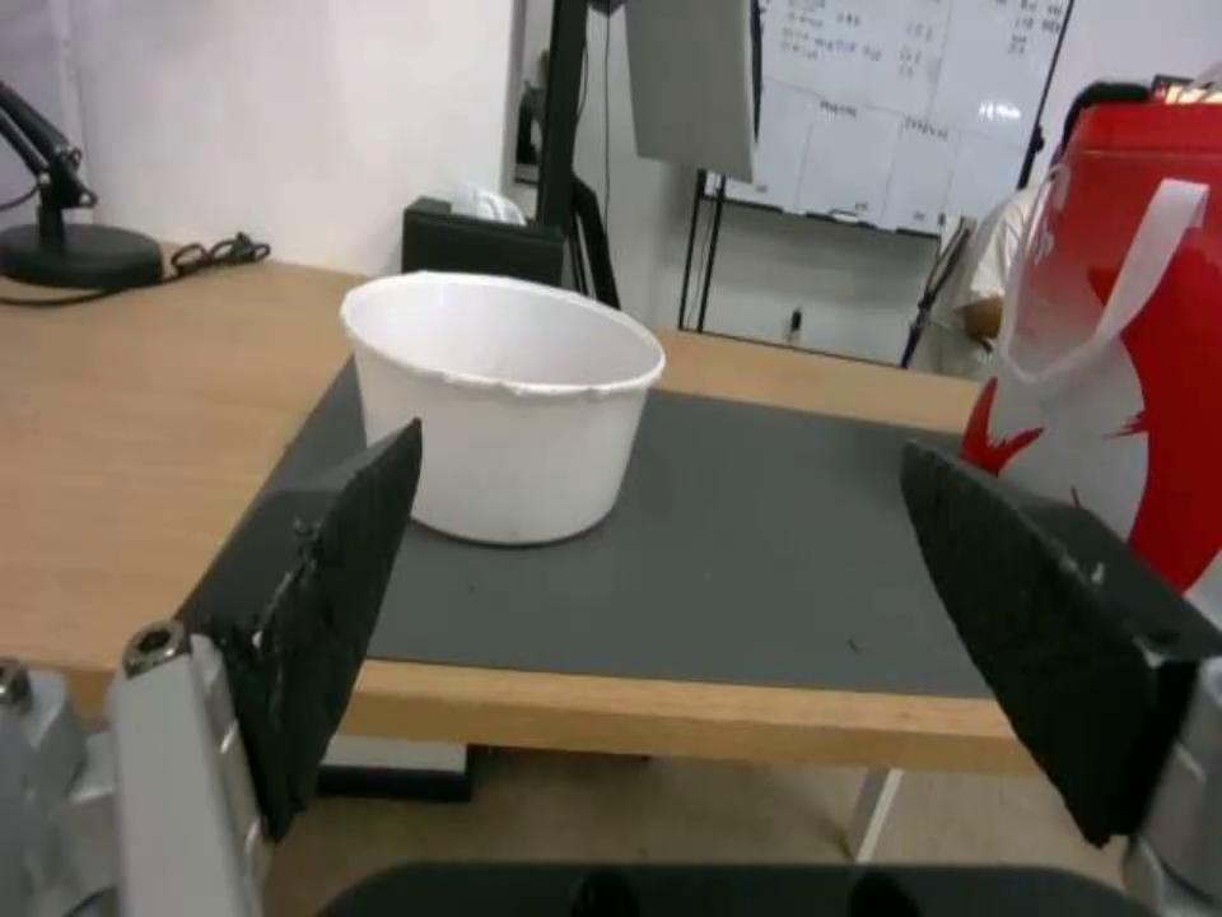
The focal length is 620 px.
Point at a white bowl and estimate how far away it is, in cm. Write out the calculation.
Location: (554, 431)
Edges: (359, 384), (635, 436)
Span in pixels = √((635 - 359)² + (436 - 384)²) = 281 px
Physical span ≈ 17.9 cm
Distance = focal length × physical span / span in pixels = 620 × 17.9 / 281 = 39.5 cm
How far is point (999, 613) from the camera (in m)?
0.094
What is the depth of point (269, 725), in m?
0.076
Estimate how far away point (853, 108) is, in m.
2.937
